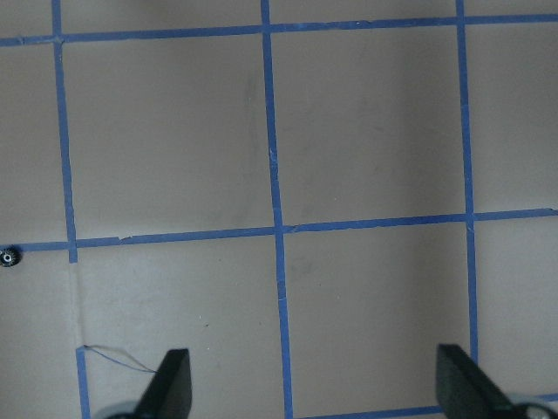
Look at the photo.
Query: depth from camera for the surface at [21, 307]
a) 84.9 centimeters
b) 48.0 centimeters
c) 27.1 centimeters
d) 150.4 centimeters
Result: b
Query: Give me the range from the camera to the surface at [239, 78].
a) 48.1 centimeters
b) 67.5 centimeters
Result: a
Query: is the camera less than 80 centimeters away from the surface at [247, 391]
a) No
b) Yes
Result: b
